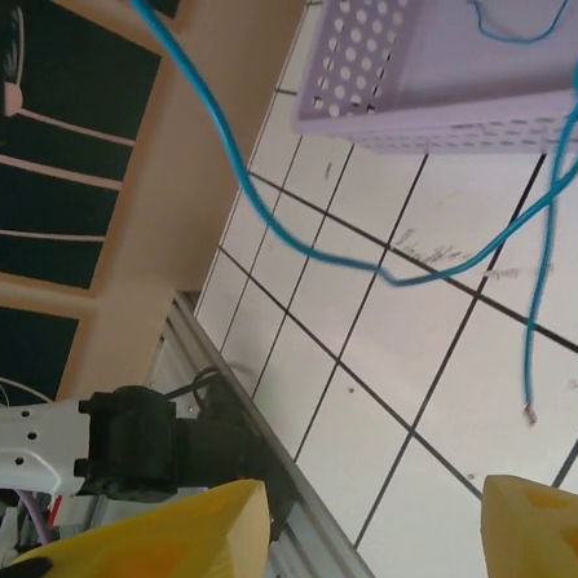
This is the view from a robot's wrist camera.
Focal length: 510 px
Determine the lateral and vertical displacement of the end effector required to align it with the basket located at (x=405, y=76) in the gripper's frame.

0.031 metres to the right; 0.062 metres up.

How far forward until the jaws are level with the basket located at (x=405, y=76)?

0.384 metres.

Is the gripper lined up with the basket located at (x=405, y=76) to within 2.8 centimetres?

No.

